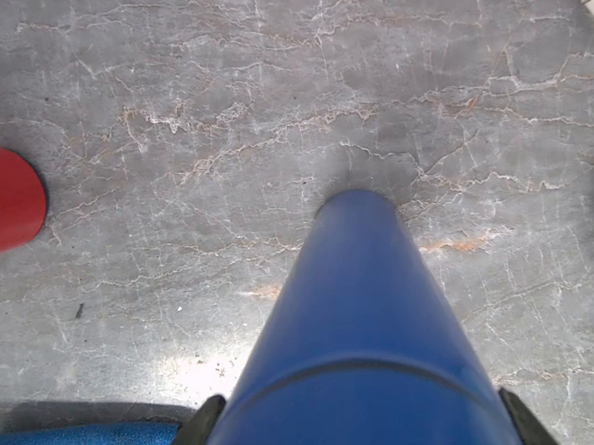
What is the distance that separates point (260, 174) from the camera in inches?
10.14

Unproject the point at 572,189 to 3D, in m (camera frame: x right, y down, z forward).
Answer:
(0.184, -0.021, 0.221)

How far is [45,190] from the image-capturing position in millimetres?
286

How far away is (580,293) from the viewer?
0.23 m

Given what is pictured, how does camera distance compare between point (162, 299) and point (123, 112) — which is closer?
point (123, 112)

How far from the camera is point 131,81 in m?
0.26

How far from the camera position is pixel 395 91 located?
0.23 meters

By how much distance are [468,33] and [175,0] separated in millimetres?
186

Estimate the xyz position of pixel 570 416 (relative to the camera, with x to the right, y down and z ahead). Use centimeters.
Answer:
(20.2, 13.4, 25.2)

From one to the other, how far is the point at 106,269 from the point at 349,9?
233mm

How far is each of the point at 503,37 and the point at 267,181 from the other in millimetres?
176

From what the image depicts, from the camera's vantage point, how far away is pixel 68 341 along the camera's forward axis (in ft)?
1.01

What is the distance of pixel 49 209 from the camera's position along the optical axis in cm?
28.8

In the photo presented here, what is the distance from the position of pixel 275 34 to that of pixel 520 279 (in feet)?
0.74

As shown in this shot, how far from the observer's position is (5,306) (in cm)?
30.9

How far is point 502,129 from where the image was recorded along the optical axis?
222 millimetres

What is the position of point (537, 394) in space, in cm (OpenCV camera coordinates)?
(17.6, 11.7, 25.3)

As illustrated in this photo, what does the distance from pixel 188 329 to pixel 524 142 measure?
0.862ft

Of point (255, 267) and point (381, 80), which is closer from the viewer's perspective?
point (381, 80)

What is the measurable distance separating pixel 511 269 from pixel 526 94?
110 millimetres
